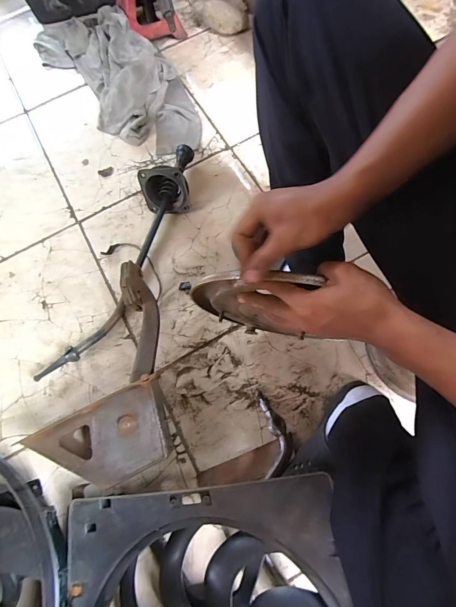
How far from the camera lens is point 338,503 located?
42.5cm

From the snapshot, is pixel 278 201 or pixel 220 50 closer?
pixel 278 201

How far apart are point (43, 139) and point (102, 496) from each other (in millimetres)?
812

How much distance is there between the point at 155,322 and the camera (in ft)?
1.956

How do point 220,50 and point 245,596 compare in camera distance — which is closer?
point 245,596

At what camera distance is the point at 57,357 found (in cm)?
64.2

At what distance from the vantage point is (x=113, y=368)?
0.630 meters

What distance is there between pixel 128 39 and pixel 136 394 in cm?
88.3

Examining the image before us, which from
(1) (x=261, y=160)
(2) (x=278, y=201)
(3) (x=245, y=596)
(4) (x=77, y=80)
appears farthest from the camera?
(4) (x=77, y=80)

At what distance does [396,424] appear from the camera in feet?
1.485

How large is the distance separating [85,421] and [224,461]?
246 millimetres

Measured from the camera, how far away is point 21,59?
87.9 cm

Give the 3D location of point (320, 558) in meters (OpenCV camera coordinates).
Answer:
(0.124, 0.341, 0.435)

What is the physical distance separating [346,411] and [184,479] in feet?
0.979

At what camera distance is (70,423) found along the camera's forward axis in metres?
0.527

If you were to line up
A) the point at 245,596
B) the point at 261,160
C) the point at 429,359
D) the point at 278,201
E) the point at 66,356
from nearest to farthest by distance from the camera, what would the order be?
the point at 429,359 < the point at 278,201 < the point at 245,596 < the point at 66,356 < the point at 261,160

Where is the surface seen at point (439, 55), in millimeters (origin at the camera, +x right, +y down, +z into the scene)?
(191, -223, 293)

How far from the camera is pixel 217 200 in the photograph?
2.433 feet

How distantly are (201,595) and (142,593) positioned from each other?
9.9cm

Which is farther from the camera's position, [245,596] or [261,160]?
[261,160]

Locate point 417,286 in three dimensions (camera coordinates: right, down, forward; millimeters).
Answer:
(214, -19, 370)

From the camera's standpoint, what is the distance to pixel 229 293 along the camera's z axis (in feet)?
1.421

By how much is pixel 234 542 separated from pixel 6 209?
2.682ft
